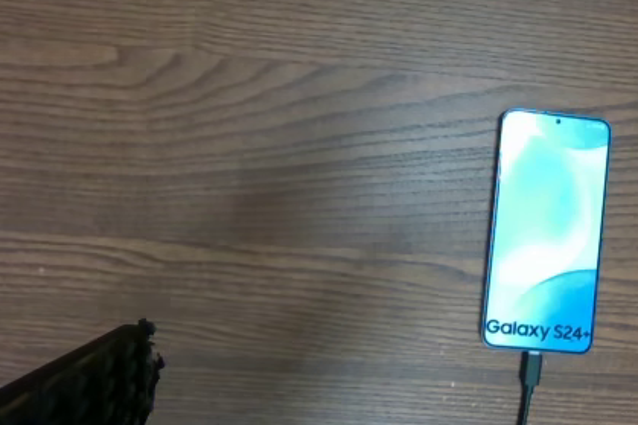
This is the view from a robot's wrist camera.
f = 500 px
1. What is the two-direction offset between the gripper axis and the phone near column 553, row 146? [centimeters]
right by 10.8 cm / down by 5.3 cm
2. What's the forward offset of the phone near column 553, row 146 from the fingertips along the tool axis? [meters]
0.234 m
